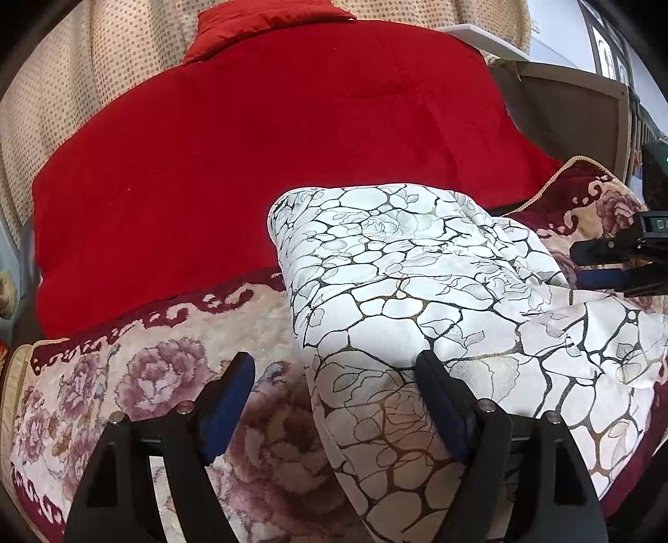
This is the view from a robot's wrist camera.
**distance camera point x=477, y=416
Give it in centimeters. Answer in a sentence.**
In this image, the depth of point x=477, y=416 is roughly 6.4 cm.

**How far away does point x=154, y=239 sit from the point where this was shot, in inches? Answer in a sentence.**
In this image, the depth of point x=154, y=239 is roughly 15.7 in.

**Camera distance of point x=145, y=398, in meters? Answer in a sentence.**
The distance between the lens and point x=145, y=398 is 0.214 m.

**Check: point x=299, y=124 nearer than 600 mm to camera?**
yes

